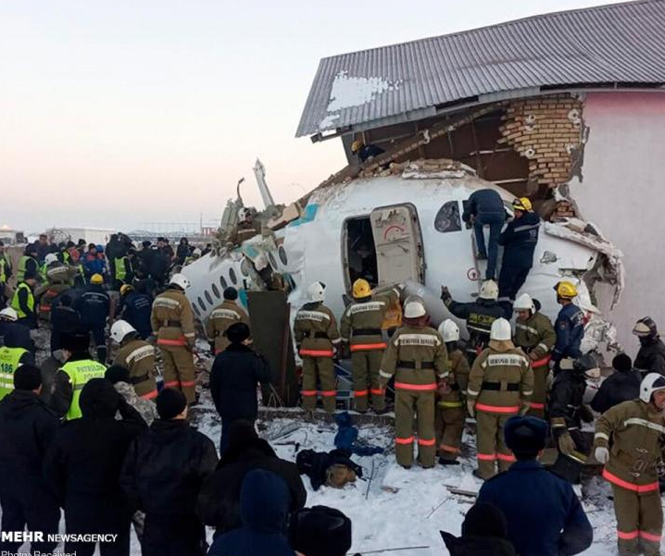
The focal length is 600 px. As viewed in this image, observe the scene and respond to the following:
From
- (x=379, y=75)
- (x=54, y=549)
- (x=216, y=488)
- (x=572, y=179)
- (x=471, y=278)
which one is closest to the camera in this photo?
(x=216, y=488)

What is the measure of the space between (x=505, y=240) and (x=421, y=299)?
1.38 meters

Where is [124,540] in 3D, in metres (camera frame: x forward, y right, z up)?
(4.11, -1.43, -1.81)

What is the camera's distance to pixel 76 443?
3898 mm

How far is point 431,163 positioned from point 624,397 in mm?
4657

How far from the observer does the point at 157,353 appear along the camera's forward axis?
417 inches

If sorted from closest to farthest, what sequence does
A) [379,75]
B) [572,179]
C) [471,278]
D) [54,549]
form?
1. [54,549]
2. [471,278]
3. [572,179]
4. [379,75]

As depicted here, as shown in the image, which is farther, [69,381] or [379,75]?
[379,75]

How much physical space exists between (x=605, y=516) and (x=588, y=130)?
6.48 metres

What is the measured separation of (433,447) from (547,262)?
3071mm

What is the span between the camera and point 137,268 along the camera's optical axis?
47.0 feet

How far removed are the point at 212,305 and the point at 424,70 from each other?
6507 mm

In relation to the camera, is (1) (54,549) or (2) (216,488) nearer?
(2) (216,488)

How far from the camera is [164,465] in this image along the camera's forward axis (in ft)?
12.1

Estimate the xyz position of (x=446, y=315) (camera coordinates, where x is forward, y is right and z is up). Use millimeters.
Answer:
(8415, 1611, -522)

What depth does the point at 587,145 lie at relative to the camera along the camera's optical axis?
9923 millimetres

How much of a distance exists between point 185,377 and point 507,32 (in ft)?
37.7

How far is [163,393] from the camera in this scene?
3804 mm

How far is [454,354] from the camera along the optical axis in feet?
22.7

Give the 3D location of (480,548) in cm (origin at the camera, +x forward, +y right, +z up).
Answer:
(241, 60, -109)

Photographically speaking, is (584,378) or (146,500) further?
(584,378)

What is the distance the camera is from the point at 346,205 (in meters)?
9.16

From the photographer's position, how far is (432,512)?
568 cm
